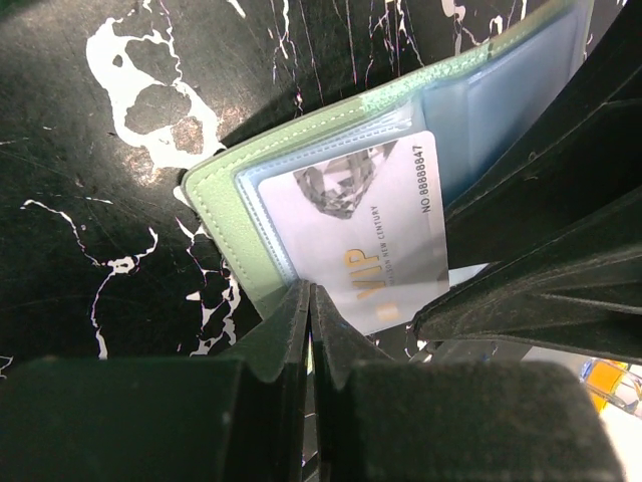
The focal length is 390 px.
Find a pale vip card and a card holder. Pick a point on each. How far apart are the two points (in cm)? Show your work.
Pale vip card: pixel (357, 216), depth: about 13.4 cm
Card holder: pixel (477, 99), depth: about 13.3 cm
Offset in the image plane: about 5.7 cm
Depth offset = 13.4 - 13.3 = 0.1 cm
Distance = sqrt(offset in the image plane^2 + depth offset^2) = sqrt(5.7^2 + 0.1^2) = 5.7 cm
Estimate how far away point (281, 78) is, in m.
0.120
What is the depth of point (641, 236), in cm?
9.4
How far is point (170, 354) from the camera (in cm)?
12.8
